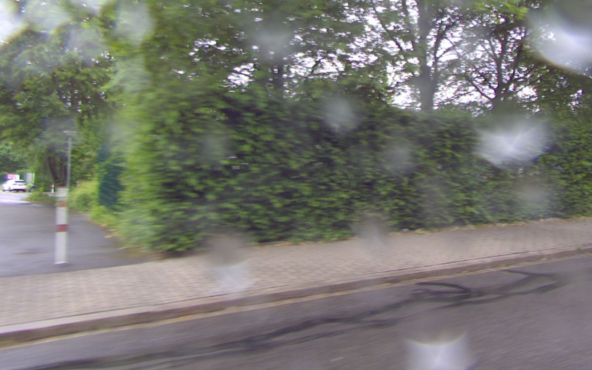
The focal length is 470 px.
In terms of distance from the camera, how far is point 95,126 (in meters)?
24.3

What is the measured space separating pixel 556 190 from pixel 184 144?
29.2ft

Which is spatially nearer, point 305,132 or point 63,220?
point 63,220

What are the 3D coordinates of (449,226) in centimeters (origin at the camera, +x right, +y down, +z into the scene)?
(299, 77, 917)

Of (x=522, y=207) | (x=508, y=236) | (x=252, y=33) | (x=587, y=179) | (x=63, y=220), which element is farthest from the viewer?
(x=587, y=179)

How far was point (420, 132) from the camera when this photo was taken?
8.96 metres

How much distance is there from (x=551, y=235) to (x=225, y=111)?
246 inches

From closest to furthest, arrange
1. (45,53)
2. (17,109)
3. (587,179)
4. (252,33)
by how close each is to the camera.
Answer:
(252,33) < (587,179) < (45,53) < (17,109)

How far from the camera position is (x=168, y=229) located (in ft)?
22.4

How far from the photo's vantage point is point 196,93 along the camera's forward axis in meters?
7.09

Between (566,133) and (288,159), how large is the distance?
760 cm

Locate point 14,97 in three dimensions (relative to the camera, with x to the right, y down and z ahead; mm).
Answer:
(-16094, -4846, 27168)

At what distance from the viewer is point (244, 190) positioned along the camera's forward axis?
735 centimetres

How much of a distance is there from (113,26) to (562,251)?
828 cm

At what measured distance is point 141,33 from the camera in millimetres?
10285

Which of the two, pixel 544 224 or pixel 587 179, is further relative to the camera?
pixel 587 179

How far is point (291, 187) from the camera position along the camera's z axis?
25.4 feet

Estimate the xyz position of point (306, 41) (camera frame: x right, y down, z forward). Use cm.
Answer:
(19, -259, 874)

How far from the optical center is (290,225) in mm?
7842

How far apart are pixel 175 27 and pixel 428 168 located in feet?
17.3

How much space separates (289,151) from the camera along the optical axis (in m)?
7.61

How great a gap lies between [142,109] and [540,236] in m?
7.09

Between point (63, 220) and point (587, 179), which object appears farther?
point (587, 179)
